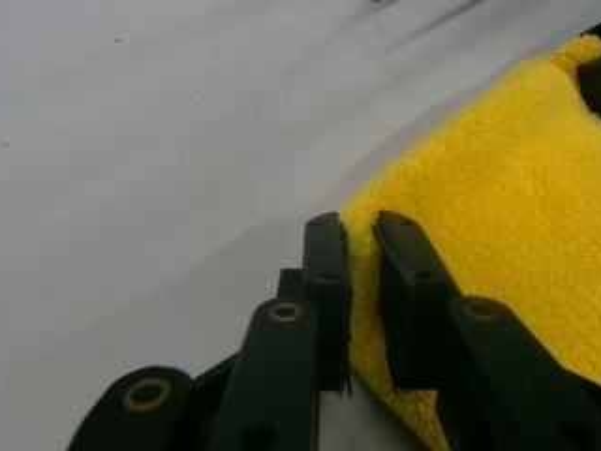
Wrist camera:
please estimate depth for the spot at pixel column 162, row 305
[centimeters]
10.8 centimeters
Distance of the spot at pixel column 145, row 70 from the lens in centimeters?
14.3 centimeters
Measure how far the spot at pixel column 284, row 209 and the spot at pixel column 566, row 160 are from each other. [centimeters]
8.0 centimeters
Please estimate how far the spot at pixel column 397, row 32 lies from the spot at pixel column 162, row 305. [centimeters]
13.6 centimeters
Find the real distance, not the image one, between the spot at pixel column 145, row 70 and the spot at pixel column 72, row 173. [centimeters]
4.6 centimeters
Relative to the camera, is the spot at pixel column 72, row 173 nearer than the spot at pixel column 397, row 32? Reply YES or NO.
YES
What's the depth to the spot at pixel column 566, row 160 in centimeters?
10.7 centimeters
